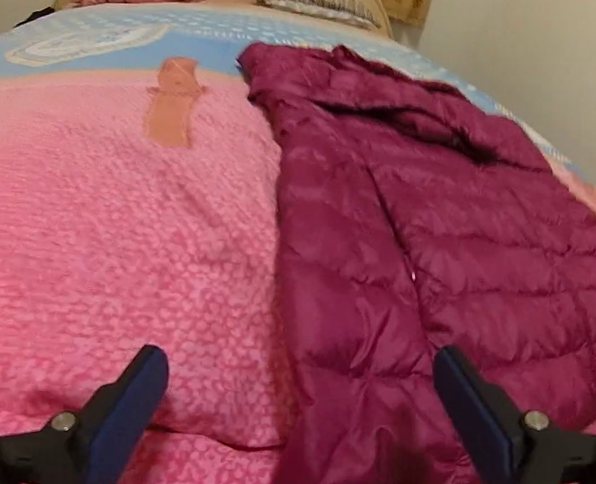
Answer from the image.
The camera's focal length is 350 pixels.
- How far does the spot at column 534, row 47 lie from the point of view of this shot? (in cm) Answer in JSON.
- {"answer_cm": 127.5}
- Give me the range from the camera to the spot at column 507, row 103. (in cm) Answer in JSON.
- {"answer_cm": 155.5}
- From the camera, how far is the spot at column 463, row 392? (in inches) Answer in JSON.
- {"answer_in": 3.4}
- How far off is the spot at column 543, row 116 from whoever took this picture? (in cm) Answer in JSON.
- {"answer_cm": 131.5}
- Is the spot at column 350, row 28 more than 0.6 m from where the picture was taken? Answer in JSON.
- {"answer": true}
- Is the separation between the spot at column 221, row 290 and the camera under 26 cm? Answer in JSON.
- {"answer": true}
